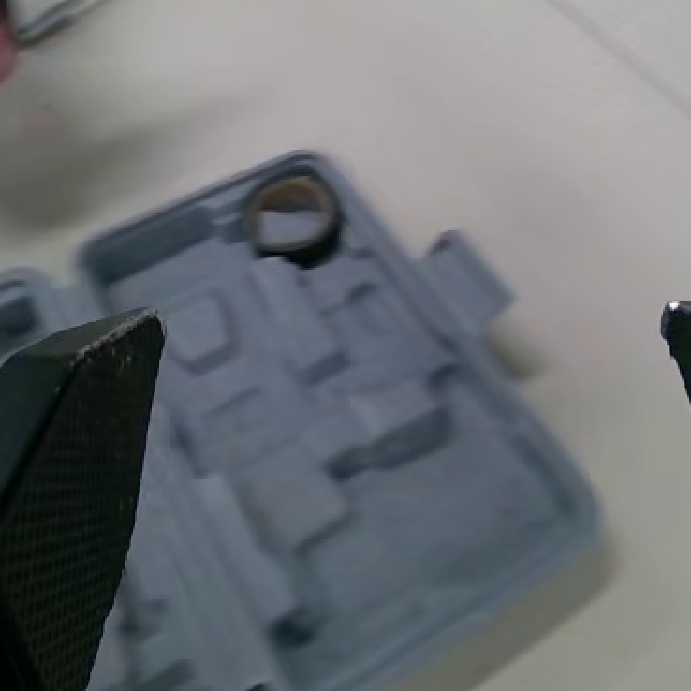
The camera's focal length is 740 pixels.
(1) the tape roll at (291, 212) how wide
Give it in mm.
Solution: 42
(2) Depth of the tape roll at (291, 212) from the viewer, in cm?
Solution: 32.1
